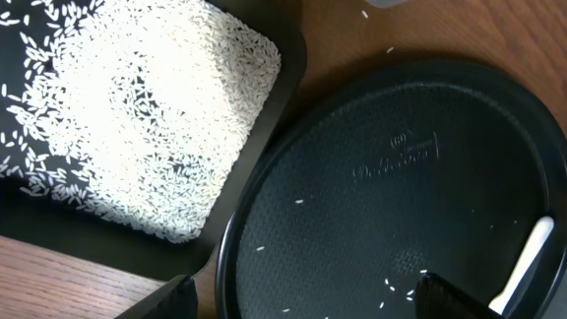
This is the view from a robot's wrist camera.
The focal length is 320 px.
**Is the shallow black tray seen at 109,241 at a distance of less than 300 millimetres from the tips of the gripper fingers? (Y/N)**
Y.

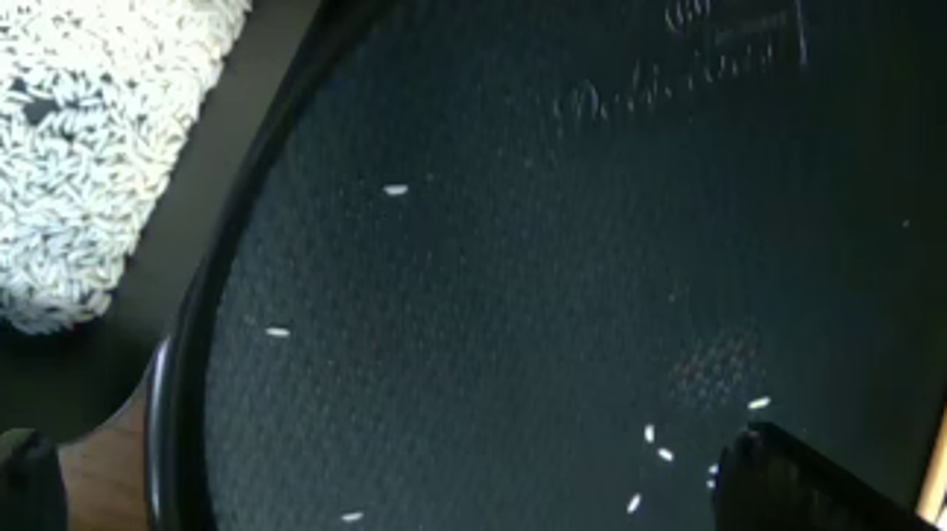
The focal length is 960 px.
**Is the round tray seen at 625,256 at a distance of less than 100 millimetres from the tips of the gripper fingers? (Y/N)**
N.

